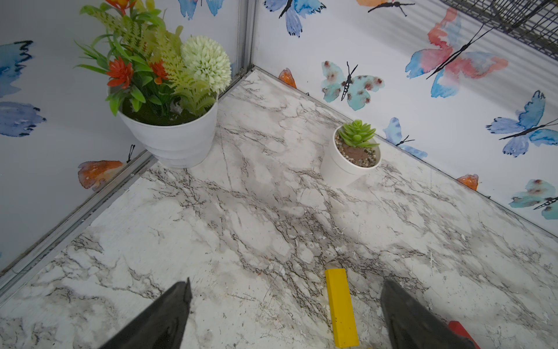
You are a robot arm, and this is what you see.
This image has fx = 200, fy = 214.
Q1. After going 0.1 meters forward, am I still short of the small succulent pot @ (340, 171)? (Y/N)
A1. Y.

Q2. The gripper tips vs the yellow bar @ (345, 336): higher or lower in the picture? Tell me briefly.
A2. The gripper tips are higher in the picture.

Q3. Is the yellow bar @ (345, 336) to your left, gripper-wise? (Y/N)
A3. N.

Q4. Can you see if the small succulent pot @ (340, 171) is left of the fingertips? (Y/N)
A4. N.

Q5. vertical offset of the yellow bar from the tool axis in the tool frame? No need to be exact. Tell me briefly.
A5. 0.21 meters down in the tool frame.

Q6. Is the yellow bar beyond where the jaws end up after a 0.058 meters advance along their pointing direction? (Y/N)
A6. Y.

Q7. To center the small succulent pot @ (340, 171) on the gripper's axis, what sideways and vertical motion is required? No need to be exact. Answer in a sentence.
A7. Move the gripper 0.10 meters right and 0.06 meters down.

